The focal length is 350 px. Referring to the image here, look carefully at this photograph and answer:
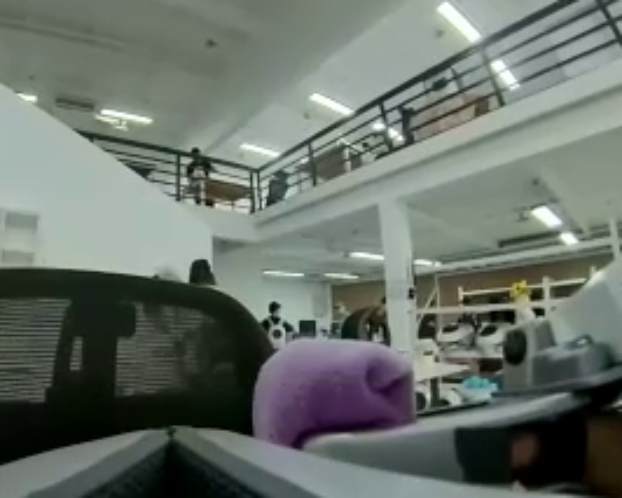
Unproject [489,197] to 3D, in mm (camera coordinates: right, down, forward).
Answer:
(2092, -586, 4234)

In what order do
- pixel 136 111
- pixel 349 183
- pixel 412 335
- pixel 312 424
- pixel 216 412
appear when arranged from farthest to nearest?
pixel 136 111
pixel 349 183
pixel 412 335
pixel 216 412
pixel 312 424

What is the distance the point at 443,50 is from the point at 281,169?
3346 millimetres

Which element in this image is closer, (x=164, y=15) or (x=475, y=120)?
(x=475, y=120)

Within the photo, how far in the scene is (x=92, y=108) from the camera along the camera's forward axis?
6.031 meters

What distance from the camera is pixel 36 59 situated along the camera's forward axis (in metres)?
4.571

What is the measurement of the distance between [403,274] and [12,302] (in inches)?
145.58

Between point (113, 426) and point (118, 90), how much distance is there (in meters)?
7.415

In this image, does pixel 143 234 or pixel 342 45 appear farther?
pixel 342 45

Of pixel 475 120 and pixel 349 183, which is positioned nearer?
pixel 475 120

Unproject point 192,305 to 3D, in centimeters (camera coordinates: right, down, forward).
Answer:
(-10.6, 5.2, 30.9)

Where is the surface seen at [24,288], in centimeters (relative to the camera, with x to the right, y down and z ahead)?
(-20.6, 2.9, 19.9)

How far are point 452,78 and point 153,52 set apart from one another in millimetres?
4712

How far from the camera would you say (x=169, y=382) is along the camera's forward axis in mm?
280

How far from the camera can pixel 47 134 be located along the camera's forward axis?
226.6cm

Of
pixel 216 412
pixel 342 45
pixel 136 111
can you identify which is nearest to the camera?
pixel 216 412

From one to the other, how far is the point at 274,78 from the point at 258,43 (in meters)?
0.674

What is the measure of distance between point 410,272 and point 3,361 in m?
3.773

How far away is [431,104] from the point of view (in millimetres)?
4029

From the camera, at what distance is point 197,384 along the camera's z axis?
298 mm

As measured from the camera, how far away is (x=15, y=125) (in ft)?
6.757

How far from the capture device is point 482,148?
3.307 m

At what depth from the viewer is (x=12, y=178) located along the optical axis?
77.25 inches
